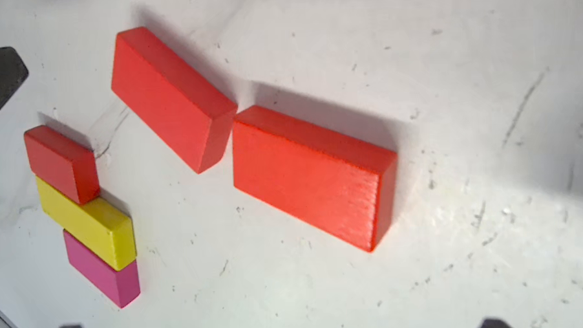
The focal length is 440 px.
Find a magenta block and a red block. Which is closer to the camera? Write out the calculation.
Magenta block: at (119, 283), depth ≈ 26.6 cm
Red block: at (317, 173), depth ≈ 14.1 cm
Compare the depths: 14.1 < 26.6
Answer: red block
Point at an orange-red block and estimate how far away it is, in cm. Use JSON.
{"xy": [63, 162], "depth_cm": 26.2}
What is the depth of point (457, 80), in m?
0.12
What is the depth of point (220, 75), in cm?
17.6
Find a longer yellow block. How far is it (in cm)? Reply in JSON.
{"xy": [101, 227], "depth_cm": 25.5}
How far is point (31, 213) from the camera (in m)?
0.37
